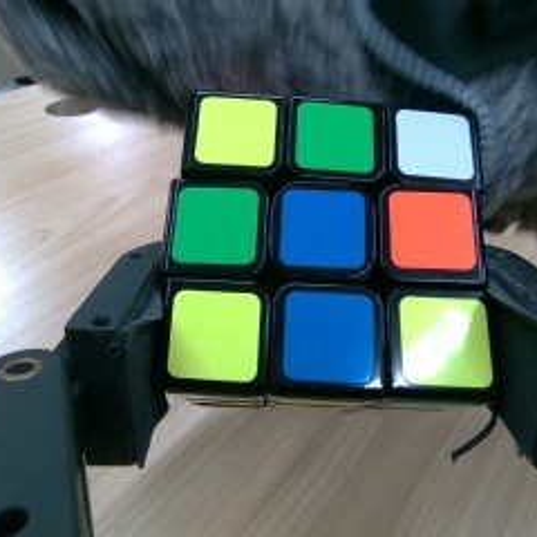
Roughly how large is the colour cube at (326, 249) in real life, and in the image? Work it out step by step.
Physical span ≈ 5.7 cm
Opposite edges: (163, 247), (481, 251)
Span in pixels = √((481 - 163)² + (251 - 247)²) = 318 px
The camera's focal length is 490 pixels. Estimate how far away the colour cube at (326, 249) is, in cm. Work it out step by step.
Distance from the camera = focal length · physical span / span in pixels = 490 · 5.7 / 318 = 8.8 cm
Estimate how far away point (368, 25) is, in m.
0.100
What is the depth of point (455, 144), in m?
0.090
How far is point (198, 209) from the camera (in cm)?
8.9
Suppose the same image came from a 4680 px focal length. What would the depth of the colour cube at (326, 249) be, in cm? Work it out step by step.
Distance from the camera = focal length · physical span / span in pixels = 4680 · 5.7 / 318 = 83.9 cm
